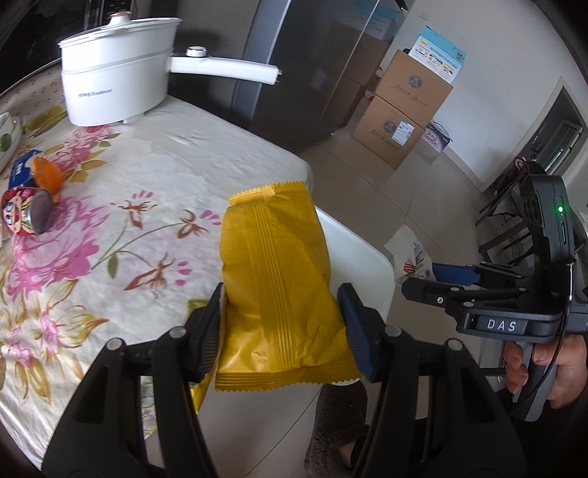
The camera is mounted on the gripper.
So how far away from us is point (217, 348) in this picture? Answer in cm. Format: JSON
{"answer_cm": 8.4}
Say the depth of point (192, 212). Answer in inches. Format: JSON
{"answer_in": 9.0}
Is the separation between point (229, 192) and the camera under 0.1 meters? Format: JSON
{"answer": false}
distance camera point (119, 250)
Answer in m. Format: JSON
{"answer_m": 0.178}
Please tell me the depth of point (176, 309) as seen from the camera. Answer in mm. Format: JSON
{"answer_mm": 168}
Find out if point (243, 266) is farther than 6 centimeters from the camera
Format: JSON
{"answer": true}
